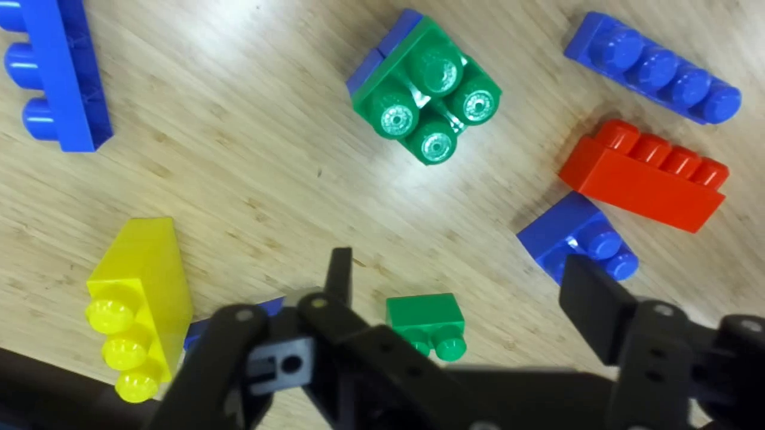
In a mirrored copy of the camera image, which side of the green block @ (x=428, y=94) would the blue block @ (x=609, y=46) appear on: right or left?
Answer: Left
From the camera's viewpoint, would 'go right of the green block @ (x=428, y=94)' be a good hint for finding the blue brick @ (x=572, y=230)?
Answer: Yes
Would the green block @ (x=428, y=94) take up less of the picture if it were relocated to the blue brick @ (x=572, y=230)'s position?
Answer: Yes
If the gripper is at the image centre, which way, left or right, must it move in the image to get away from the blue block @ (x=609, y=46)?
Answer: Left
